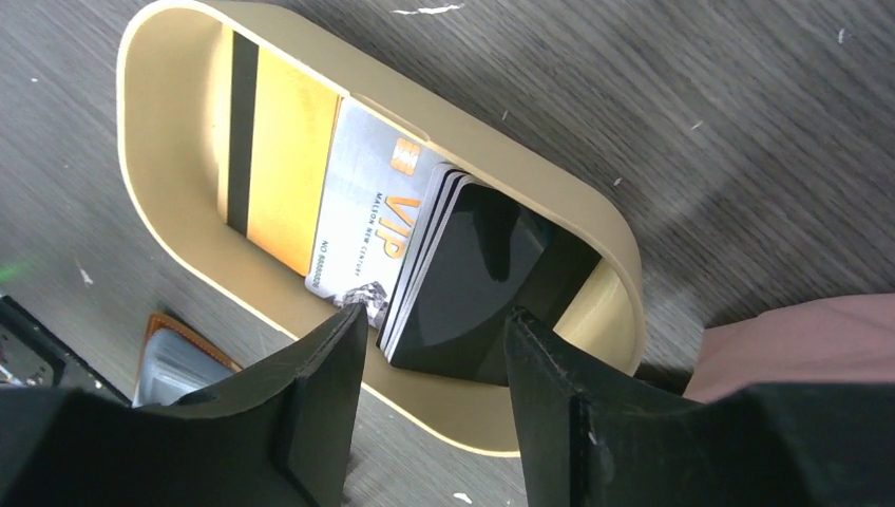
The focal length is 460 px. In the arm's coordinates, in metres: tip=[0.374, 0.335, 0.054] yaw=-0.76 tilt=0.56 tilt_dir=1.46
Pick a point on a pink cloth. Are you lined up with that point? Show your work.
Pink cloth: pixel (821, 340)
Spot straight below the gripper: (445, 297)
Offset right in the picture ~ 0.113 m
Offset up in the picture ~ 0.004 m
Picture right, in the arm's axes = (cos(yaw), sin(yaw)) = (cos(-0.76), sin(-0.76)) = (0.725, -0.689)
Picture up, in the arm's axes = (-sin(yaw), cos(yaw)) = (0.689, 0.725)
Move = offset right * picture right + offset up * picture up = 0.113 * (0.725, -0.689) + 0.004 * (0.689, 0.725) = (0.085, -0.075) m
Target = tip + move = (0.374, 0.335) + (0.085, -0.075) = (0.459, 0.260) m
Distance to move = sqrt(0.085**2 + (-0.075)**2) = 0.113 m
Lined up (within 0.02 m)? 0.113 >= 0.02, so no
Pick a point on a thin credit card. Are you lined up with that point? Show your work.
Thin credit card: pixel (380, 168)
Spot straight below the gripper: (445, 297)
Offset right in the picture ~ -0.022 m
Offset up in the picture ~ 0.044 m
Picture right, in the arm's axes = (cos(yaw), sin(yaw)) = (cos(-0.76), sin(-0.76)) = (0.725, -0.689)
Picture up, in the arm's axes = (-sin(yaw), cos(yaw)) = (0.689, 0.725)
Move = offset right * picture right + offset up * picture up = -0.022 * (0.725, -0.689) + 0.044 * (0.689, 0.725) = (0.014, 0.047) m
Target = tip + move = (0.374, 0.335) + (0.014, 0.047) = (0.388, 0.382) m
Distance to move = sqrt(0.014**2 + 0.047**2) = 0.049 m
Lined up (within 0.02 m)? 0.049 >= 0.02, so no
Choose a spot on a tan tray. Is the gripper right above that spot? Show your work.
Tan tray: pixel (169, 87)
Spot straight below the gripper: (445, 297)
Offset right in the picture ~ -0.100 m
Offset up in the picture ~ 0.068 m
Picture right, in the arm's axes = (cos(yaw), sin(yaw)) = (cos(-0.76), sin(-0.76)) = (0.725, -0.689)
Picture up, in the arm's axes = (-sin(yaw), cos(yaw)) = (0.689, 0.725)
Move = offset right * picture right + offset up * picture up = -0.100 * (0.725, -0.689) + 0.068 * (0.689, 0.725) = (-0.026, 0.118) m
Target = tip + move = (0.374, 0.335) + (-0.026, 0.118) = (0.348, 0.453) m
Distance to move = sqrt((-0.026)**2 + 0.118**2) = 0.121 m
Lined up (within 0.02 m)? 0.121 >= 0.02, so no
